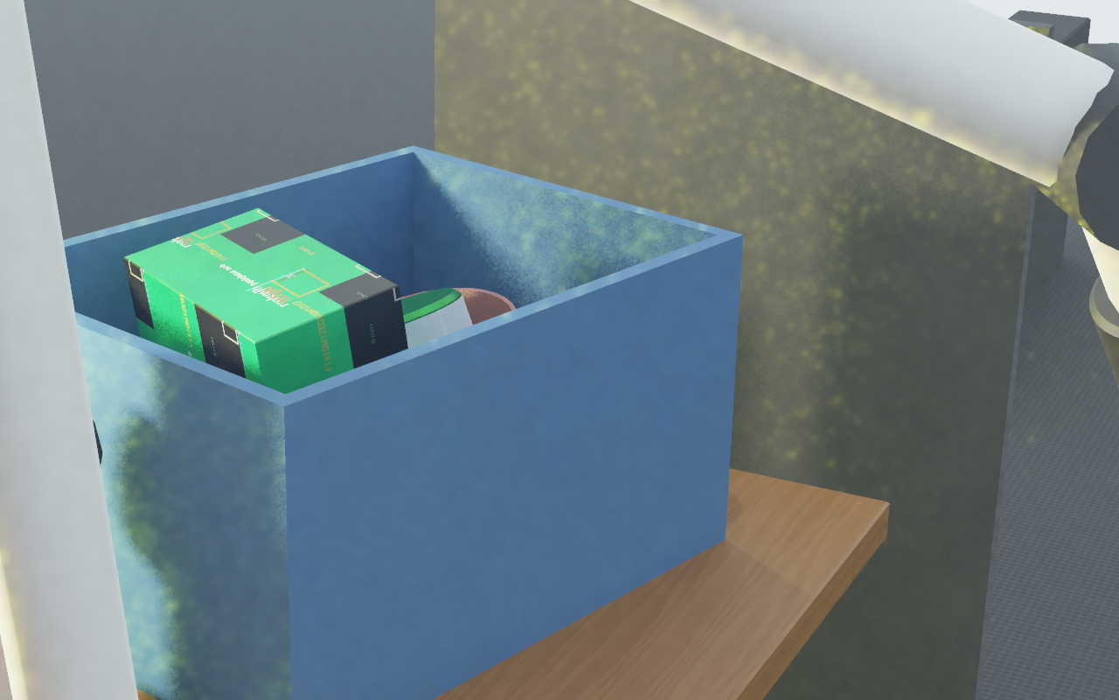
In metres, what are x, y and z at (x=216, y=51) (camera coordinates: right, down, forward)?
(-0.936, -0.814, 5.649)

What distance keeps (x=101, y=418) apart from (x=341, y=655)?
19.2 cm

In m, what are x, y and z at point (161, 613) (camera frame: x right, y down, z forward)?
(-0.228, 0.151, 1.184)

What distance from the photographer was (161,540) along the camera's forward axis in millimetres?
1165

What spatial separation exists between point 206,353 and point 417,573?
0.615ft

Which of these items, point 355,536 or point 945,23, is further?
point 355,536

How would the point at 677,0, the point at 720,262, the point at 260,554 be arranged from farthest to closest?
the point at 720,262 > the point at 260,554 > the point at 677,0

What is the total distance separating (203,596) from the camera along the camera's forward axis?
1.152 meters

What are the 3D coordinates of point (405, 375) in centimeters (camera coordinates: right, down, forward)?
(-8.4, 1.4, 112.7)

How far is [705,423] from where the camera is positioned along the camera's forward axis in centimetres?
136.8

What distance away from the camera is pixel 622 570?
4.389ft

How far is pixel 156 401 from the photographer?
1133mm

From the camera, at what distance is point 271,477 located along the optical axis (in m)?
1.083

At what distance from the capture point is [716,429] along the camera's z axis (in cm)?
138.1

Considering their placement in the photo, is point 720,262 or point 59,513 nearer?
point 59,513

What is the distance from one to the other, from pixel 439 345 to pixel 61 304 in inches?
13.70

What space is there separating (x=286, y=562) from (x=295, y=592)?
0.80 inches

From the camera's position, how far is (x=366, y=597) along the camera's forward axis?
114.9 cm

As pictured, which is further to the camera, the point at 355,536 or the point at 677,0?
the point at 355,536

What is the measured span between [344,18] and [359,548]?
5.080 m

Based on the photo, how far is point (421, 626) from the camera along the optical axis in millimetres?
1194

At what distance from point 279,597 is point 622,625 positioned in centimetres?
28.0

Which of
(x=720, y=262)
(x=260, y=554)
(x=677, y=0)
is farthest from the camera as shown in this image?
(x=720, y=262)
